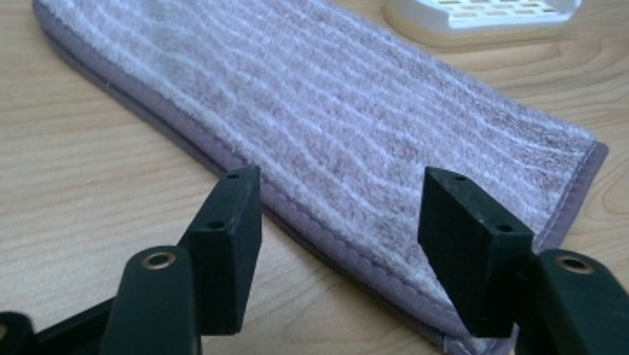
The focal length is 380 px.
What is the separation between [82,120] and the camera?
171 mm

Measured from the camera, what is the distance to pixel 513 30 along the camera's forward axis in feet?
0.92

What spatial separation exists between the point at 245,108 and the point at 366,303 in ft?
0.35

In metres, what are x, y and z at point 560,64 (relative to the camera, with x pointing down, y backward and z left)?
(-0.084, -0.281, -0.182)

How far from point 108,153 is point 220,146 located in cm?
4.9

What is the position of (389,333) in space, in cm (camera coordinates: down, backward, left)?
(5.5, -13.4, -2.6)

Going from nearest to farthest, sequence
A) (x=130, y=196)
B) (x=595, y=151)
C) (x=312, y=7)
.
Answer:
(x=130, y=196)
(x=595, y=151)
(x=312, y=7)

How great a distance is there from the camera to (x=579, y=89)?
264 millimetres

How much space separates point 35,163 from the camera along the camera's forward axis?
15.1 centimetres

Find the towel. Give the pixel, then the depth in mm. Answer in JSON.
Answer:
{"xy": [317, 104], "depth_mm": 193}

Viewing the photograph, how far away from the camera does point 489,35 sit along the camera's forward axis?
0.897 feet

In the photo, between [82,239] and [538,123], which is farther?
[538,123]

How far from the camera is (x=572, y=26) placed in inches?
12.91

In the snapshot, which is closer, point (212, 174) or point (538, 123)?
point (212, 174)

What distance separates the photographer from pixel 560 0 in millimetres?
308

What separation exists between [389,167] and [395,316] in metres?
0.07

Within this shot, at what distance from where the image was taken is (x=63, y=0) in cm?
19.7

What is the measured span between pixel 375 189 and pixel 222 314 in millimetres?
108
